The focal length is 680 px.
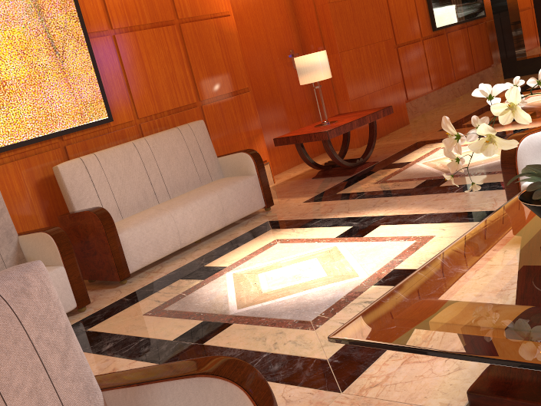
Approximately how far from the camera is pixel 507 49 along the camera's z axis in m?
11.8

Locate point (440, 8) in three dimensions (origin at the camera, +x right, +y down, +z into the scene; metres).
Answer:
(2.63, -3.03, 10.51)

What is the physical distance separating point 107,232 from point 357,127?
2974 mm

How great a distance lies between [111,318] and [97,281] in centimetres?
104

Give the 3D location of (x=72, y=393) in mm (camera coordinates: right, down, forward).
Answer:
(-487, 469, 1684)

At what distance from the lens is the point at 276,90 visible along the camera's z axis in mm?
8130

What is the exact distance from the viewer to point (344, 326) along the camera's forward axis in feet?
6.71

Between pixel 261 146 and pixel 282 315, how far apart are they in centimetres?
388

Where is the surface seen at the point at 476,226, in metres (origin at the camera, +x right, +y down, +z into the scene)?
(0.81, 0.09, 2.66)

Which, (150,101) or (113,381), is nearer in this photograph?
(113,381)

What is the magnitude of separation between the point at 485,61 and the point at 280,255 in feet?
27.8

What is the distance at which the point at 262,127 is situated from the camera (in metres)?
7.90

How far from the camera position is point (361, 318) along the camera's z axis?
81.7 inches

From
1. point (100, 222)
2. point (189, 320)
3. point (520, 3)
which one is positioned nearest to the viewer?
point (189, 320)

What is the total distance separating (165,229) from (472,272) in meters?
3.37

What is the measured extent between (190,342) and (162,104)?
3.25 meters

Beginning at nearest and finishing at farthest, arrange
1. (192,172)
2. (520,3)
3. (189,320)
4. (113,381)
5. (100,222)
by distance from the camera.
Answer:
(113,381), (189,320), (100,222), (192,172), (520,3)

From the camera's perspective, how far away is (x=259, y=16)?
796 centimetres

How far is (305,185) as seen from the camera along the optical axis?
275 inches

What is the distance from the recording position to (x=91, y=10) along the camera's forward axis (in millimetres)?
5786

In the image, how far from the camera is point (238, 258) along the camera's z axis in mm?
4927

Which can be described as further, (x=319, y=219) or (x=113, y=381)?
(x=319, y=219)
